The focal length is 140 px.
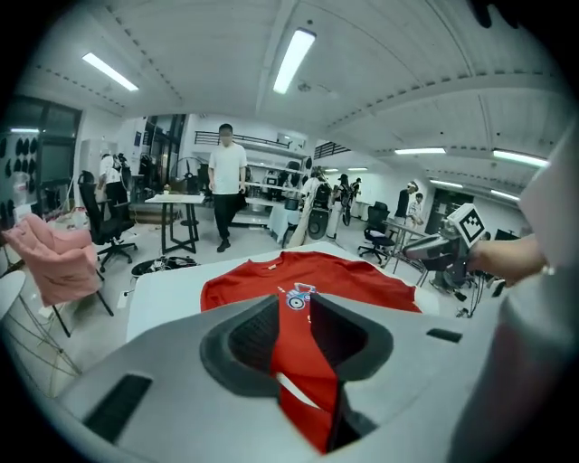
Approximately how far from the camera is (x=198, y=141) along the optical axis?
6.44 meters

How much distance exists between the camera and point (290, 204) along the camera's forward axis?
2.43 meters

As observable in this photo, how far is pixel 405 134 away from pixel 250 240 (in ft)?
13.63

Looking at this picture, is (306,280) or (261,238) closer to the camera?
(306,280)

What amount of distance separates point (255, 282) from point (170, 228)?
7.518 ft

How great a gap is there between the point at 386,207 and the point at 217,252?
3.29 m

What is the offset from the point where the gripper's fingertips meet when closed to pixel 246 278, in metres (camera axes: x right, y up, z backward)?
(-0.131, -0.082, -0.238)

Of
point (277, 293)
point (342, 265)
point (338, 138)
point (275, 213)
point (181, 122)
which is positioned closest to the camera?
point (277, 293)

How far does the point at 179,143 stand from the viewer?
5346mm

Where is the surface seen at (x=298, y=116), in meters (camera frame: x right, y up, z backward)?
(0.172, 2.806, -2.851)

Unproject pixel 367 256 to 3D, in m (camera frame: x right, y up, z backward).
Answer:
(1.533, -0.573, -2.539)

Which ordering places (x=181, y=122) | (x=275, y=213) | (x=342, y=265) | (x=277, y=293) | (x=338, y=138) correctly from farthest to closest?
(x=181, y=122) > (x=338, y=138) > (x=275, y=213) > (x=342, y=265) > (x=277, y=293)

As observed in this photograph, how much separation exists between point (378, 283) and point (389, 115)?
3.18 meters

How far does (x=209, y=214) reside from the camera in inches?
134.56

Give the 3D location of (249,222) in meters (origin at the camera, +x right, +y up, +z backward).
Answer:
(-0.966, 0.141, -2.999)

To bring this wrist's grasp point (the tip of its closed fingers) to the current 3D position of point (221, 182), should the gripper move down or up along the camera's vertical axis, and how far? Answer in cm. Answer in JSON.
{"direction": "up", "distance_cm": 70.6}

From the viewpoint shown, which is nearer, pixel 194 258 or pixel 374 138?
pixel 194 258

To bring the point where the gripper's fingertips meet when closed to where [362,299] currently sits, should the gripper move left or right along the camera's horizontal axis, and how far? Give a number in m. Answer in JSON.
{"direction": "right", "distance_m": 0.188}

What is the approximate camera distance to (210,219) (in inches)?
123.08

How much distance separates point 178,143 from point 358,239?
932.6cm

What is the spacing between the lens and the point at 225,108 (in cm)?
244.1

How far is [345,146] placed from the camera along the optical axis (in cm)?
358.5

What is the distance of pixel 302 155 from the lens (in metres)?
2.96

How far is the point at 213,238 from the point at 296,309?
2437mm

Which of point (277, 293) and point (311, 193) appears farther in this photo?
point (311, 193)

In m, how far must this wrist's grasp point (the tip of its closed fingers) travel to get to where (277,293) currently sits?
0.24

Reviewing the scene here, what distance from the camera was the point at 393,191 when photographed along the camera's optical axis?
4477mm
